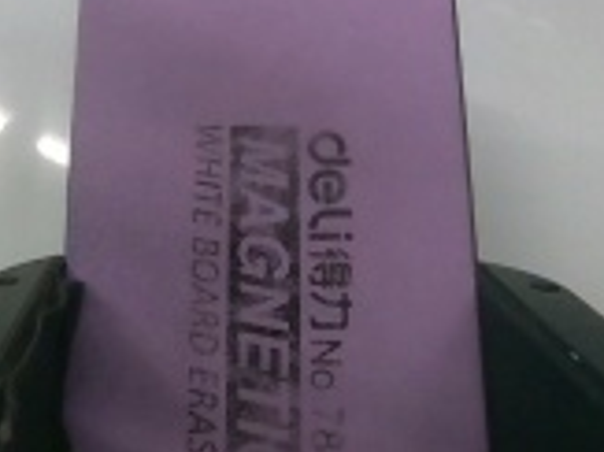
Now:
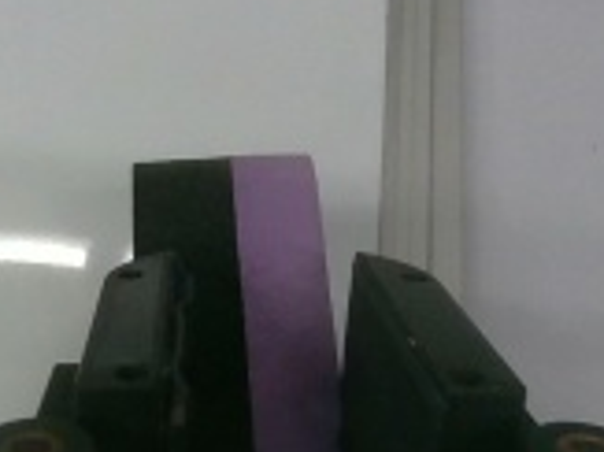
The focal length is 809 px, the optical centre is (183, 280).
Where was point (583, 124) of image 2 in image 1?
out of view
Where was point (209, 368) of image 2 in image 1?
moved
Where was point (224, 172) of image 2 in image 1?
moved
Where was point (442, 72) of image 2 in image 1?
out of view
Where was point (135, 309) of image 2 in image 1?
on the gripper
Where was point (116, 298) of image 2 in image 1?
on the gripper
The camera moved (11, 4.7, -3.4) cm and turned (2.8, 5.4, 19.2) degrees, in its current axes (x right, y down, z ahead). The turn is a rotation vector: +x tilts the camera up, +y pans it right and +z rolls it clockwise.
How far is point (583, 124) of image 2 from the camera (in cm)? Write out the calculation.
Same point in image 1: out of view, so can't triangulate
Depth ~ 18.7 cm
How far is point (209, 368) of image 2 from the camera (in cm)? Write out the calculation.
Same point in image 1: it moved, so can't triangulate
Depth ~ 9.8 cm
